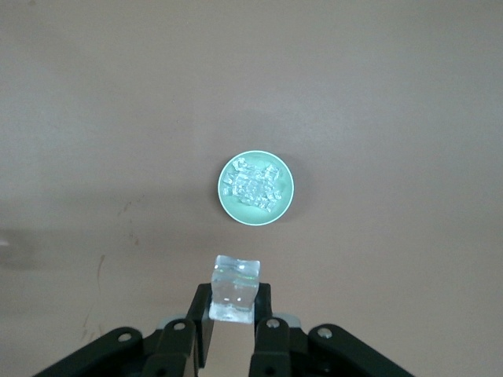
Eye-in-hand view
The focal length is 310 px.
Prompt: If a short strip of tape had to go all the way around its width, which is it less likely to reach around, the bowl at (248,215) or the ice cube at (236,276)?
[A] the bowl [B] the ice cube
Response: [A]

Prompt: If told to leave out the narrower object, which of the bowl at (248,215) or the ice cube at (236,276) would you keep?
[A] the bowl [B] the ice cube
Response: [A]

